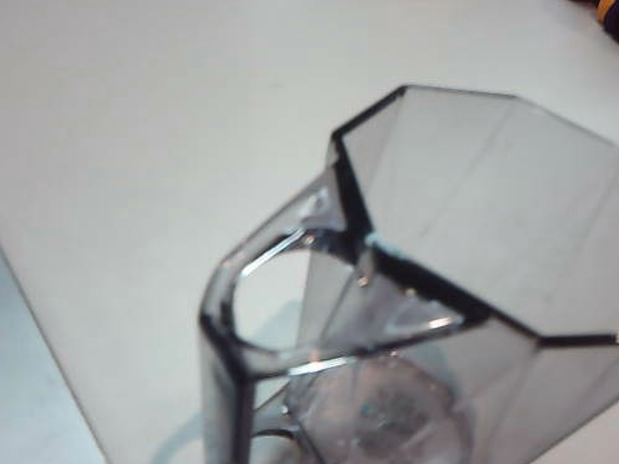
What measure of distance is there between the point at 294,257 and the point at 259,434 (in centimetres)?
8.1

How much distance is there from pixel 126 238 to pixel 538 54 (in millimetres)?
361

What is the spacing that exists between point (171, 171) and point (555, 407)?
195mm

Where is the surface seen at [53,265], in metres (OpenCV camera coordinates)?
(-0.091, 0.012, 0.208)

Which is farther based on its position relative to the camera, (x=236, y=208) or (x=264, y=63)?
(x=264, y=63)

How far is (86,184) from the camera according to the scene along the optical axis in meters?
0.24

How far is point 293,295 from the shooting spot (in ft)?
0.71

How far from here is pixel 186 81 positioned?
1.032 ft

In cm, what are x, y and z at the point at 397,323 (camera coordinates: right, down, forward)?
(1.4, 1.5, 9.1)

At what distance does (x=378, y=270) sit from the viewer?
95 mm

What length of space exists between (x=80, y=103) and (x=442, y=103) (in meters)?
0.20

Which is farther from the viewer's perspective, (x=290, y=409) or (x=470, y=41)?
(x=470, y=41)

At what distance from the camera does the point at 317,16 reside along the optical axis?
410 mm

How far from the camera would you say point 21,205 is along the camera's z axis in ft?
0.74

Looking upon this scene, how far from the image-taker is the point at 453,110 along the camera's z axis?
0.14 m

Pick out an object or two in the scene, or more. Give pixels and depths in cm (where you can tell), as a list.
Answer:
- water cup [478, 334]
- handle [223, 298]: 9.5 cm

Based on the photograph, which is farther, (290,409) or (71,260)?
(71,260)

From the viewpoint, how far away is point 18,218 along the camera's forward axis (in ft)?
0.72
